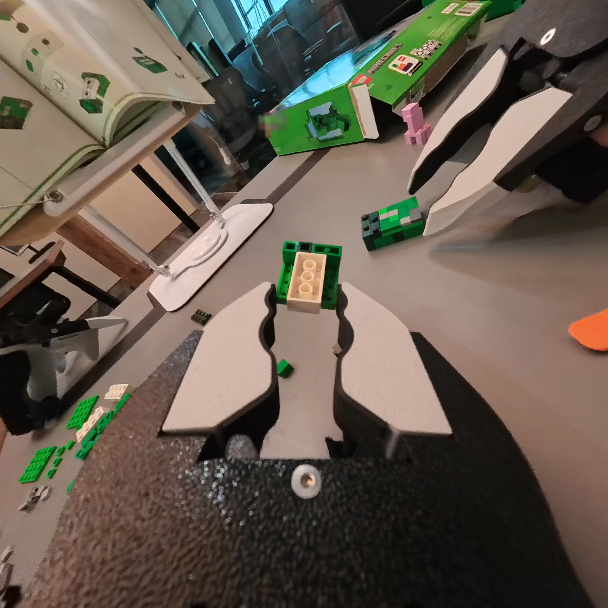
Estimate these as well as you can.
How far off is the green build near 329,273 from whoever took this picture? Roughly 0.139 metres.
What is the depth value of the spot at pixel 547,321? Roughly 0.130 metres.
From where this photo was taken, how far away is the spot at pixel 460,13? Roughly 0.346 metres.
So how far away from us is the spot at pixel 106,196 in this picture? Roughly 2.934 metres.
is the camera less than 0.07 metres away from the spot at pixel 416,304 No.
